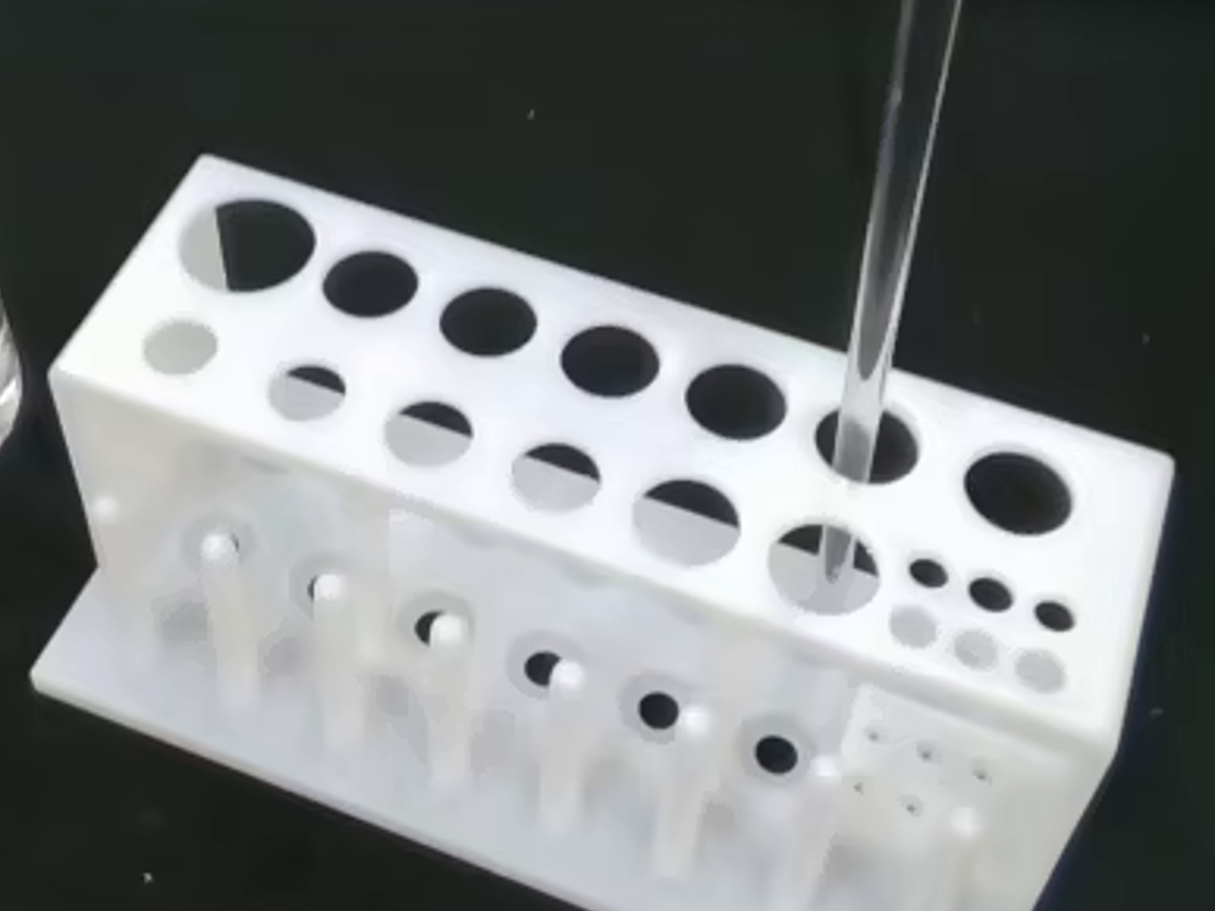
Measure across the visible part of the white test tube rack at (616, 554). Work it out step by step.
True size ≈ 22.7 cm
Opposite edges: (64, 434), (1113, 762)
Size in pixels = √((1113 − 64)² + (762 − 434)²) = 1099 px
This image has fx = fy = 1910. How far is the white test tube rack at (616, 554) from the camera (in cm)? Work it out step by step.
Distance from the camera = focal length × true size / size in pixels = 1910 × 22.7 / 1099 = 39.5 cm
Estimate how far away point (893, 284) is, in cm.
33.0
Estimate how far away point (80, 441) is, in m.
0.427
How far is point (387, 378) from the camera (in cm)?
40.9
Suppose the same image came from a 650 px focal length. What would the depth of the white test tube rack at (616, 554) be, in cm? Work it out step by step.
Distance from the camera = focal length × true size / size in pixels = 650 × 22.7 / 1099 = 13.4 cm
